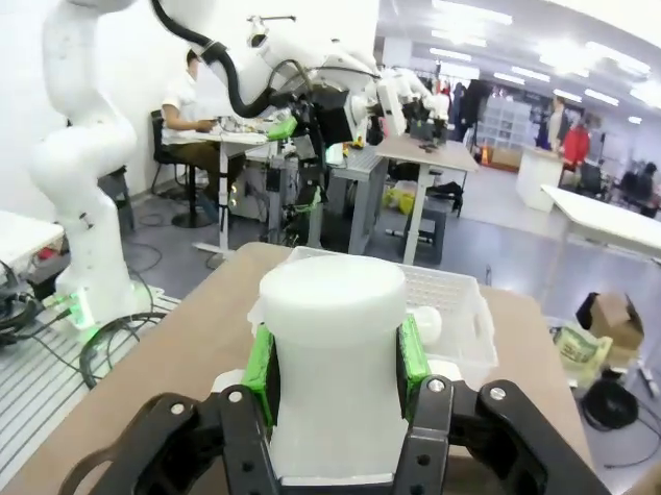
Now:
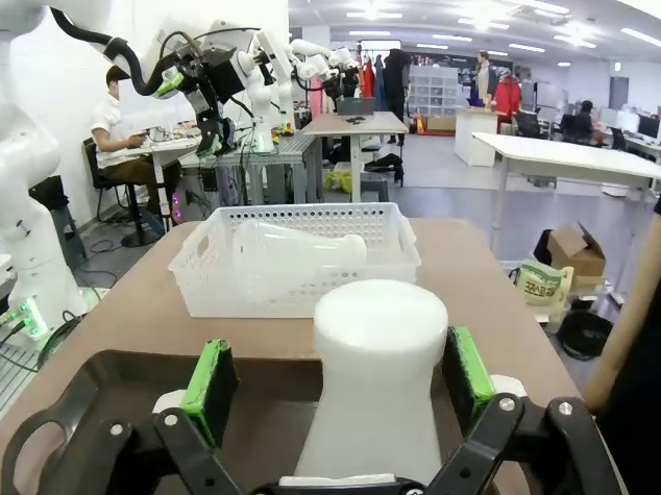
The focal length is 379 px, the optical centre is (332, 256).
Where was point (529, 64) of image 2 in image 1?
[600, 113]
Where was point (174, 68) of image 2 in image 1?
[288, 110]
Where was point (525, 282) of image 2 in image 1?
[564, 345]
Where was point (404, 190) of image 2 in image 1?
[459, 221]
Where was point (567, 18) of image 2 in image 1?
[646, 77]
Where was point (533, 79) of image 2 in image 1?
[602, 129]
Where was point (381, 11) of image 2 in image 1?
[465, 36]
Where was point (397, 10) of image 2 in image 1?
[481, 38]
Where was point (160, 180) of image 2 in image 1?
[223, 170]
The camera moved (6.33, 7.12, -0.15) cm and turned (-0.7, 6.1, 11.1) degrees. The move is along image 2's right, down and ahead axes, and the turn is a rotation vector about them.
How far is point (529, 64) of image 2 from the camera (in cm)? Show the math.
Match in image 1: (600, 113)
Lens distortion: too large to triangulate
Depth ≈ 517.9 cm
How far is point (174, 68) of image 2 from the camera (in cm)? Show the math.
Match in image 1: (288, 110)
Lens distortion: too large to triangulate
Depth ≈ 37.2 cm
